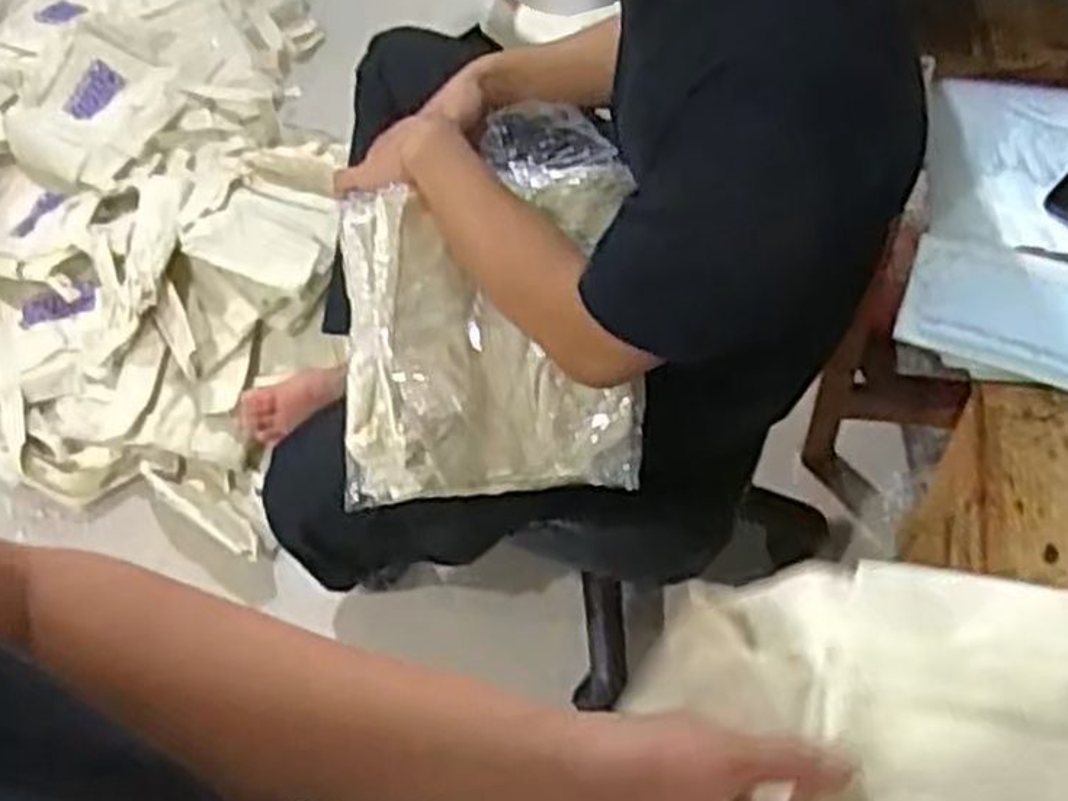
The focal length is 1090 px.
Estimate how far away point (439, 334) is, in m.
0.938
